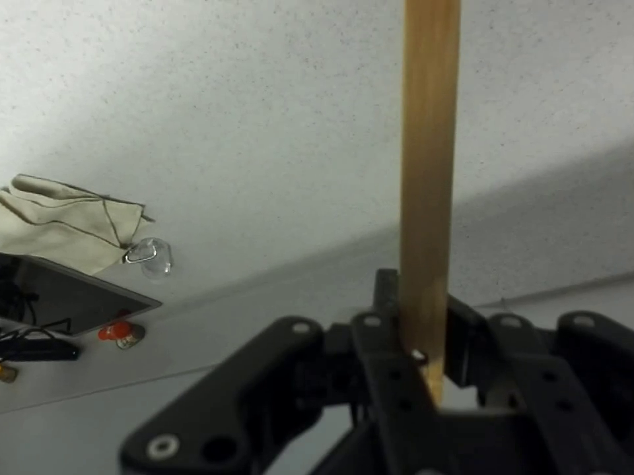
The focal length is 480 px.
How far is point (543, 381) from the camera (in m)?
0.095
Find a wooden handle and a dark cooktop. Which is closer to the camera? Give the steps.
Wooden handle: at (429, 165), depth ≈ 11.5 cm
Dark cooktop: at (14, 270), depth ≈ 71.8 cm
Compare the depths: 11.5 < 71.8
Answer: wooden handle
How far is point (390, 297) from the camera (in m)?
0.142
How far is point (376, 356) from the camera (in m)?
0.105
